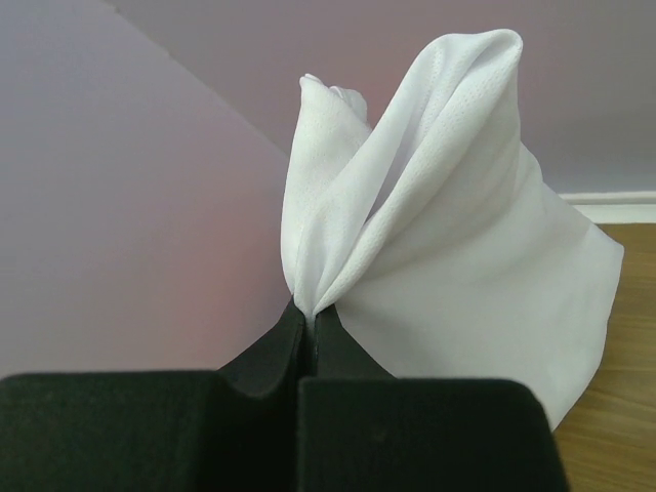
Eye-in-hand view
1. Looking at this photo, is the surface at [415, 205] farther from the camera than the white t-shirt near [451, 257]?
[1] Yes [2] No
2
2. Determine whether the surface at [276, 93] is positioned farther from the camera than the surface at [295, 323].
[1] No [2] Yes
2
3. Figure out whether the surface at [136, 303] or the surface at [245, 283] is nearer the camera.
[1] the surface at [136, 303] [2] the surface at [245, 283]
1
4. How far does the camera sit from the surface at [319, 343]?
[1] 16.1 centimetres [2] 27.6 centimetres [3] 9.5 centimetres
3
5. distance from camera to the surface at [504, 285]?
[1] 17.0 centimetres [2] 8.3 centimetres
1
